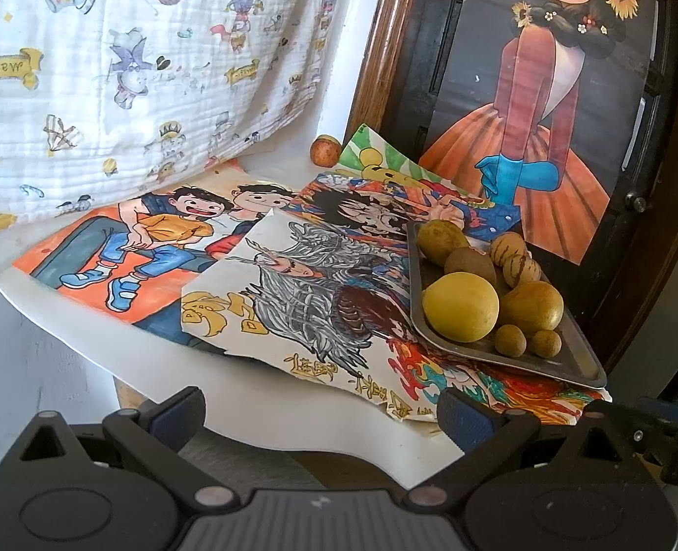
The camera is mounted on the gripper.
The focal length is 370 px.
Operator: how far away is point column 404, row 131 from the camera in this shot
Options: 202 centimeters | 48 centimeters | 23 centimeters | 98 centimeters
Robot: 98 centimeters
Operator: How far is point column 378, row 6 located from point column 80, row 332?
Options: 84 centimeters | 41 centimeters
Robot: 84 centimeters
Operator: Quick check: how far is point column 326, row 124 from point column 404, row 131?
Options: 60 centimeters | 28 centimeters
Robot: 28 centimeters
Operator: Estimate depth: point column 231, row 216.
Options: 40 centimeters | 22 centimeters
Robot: 40 centimeters
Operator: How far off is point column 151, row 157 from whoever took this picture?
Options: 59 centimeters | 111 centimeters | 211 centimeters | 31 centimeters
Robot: 31 centimeters
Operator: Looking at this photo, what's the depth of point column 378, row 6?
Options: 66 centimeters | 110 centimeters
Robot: 66 centimeters
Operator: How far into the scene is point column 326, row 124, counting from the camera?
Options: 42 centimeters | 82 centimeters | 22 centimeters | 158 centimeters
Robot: 82 centimeters
